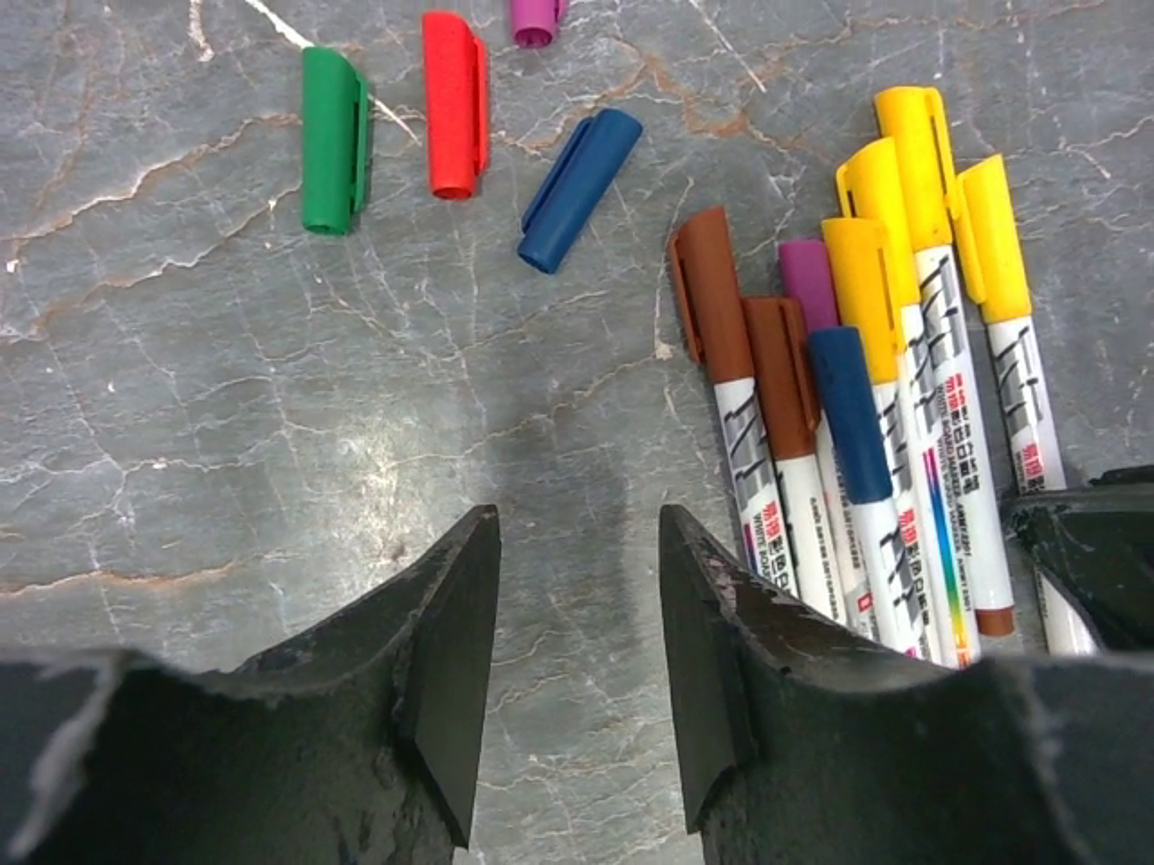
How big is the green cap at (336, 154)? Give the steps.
Physical size ≈ 4.2 cm
Edges: (336, 51), (336, 235)
Size in the image = 235 - 51 = 184 px
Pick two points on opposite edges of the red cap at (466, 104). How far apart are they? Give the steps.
Physical size ≈ 1.5 cm
Edges: (427, 106), (488, 103)
Size in the image = √((488 - 427)² + (106 - 103)²) = 61 px
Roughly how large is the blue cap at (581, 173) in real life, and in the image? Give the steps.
Physical size ≈ 4.2 cm
Edges: (527, 261), (621, 111)
Size in the image = √((621 - 527)² + (261 - 111)²) = 177 px
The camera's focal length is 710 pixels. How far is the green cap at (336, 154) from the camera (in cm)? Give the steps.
Distance = focal length · physical size / size in the image = 710 · 4.2 / 184 = 16.2 cm
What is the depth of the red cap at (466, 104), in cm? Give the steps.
Distance = focal length · physical size / size in the image = 710 · 1.5 / 61 = 17.5 cm
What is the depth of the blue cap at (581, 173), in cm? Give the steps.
Distance = focal length · physical size / size in the image = 710 · 4.2 / 177 = 16.8 cm
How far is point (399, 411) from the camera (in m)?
0.174
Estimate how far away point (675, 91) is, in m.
0.178
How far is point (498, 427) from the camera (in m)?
0.176
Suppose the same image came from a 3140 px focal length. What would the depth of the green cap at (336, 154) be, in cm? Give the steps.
Distance = focal length · physical size / size in the image = 3140 · 4.2 / 184 = 71.7 cm
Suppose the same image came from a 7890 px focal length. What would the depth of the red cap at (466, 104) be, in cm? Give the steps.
Distance = focal length · physical size / size in the image = 7890 · 1.5 / 61 = 194.0 cm
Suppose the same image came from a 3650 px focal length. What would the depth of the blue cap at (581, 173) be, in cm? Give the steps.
Distance = focal length · physical size / size in the image = 3650 · 4.2 / 177 = 86.6 cm
